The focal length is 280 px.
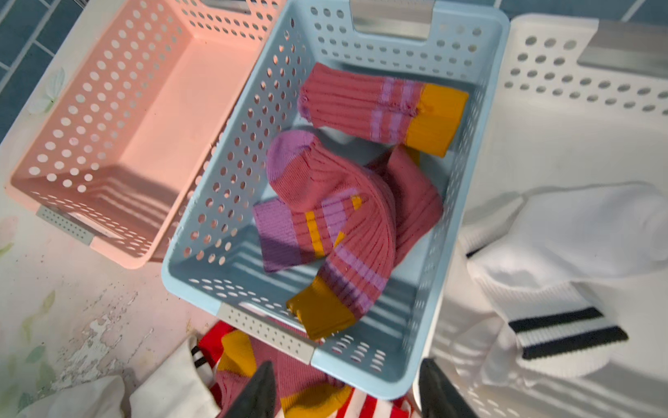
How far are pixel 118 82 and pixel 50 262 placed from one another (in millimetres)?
234

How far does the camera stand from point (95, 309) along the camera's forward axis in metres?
0.332

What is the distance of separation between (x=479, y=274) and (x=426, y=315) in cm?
9.2

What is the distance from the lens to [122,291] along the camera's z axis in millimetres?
332

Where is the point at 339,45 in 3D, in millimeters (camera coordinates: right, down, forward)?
(6, -175, 320)

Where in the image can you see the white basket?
(581, 137)

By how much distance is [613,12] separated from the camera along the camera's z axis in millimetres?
276

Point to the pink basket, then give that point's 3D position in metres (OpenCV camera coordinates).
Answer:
(135, 129), at (-0.270, -0.100, 0.382)

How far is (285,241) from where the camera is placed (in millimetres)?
294

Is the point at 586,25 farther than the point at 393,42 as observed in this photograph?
No

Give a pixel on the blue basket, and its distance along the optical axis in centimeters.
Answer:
(240, 151), 27.2 centimeters

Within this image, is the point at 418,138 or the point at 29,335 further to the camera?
the point at 29,335

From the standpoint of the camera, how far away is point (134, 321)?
1.044 ft

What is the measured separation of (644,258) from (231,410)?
33.6cm

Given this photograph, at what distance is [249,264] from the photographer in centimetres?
30.5

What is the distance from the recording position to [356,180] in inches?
10.39

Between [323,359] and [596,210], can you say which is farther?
[596,210]

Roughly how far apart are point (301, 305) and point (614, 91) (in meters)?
0.337

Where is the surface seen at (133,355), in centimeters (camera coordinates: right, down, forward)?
(-22.1, 15.1, 30.7)

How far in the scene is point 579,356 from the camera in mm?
191
